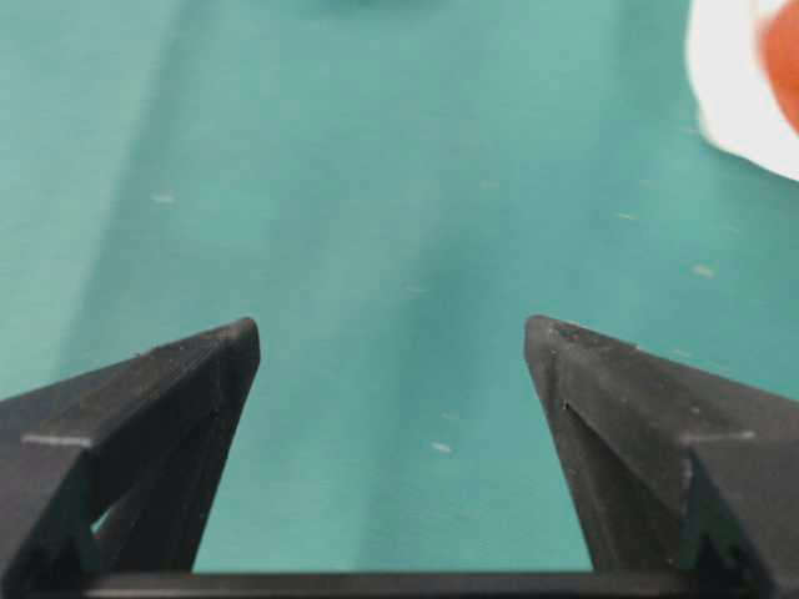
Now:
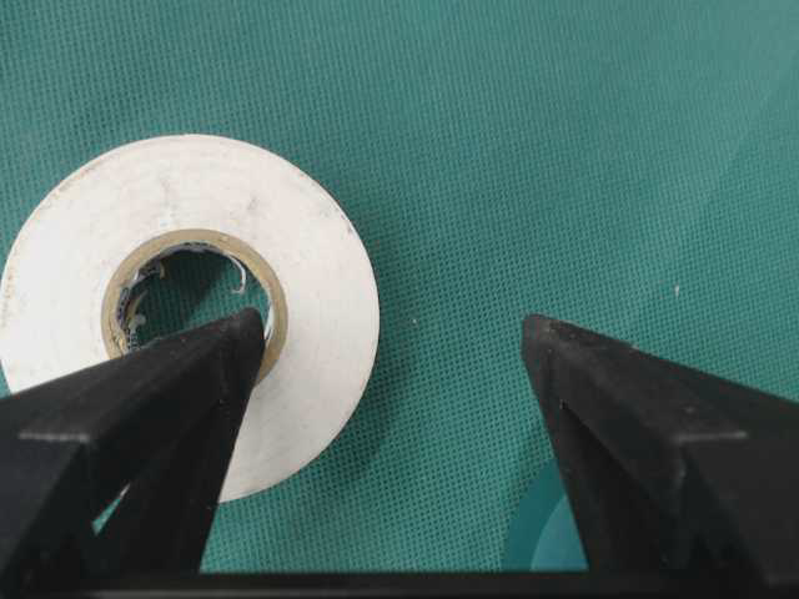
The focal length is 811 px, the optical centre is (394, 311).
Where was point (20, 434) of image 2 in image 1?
on the gripper
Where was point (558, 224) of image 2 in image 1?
out of view
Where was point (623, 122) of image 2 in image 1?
out of view
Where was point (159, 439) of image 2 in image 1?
on the gripper
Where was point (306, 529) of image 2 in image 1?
out of view
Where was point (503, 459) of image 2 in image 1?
out of view
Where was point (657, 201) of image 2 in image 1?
out of view
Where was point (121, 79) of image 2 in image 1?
out of view
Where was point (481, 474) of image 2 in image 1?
out of view
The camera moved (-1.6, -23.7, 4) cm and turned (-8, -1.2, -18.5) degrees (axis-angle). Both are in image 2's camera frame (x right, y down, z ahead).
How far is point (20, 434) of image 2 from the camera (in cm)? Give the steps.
In image 1: it moves with the camera, so can't triangulate
Depth: about 8.7 cm
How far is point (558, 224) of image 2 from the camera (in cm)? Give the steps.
In image 1: out of view, so can't triangulate
Depth: about 19.9 cm
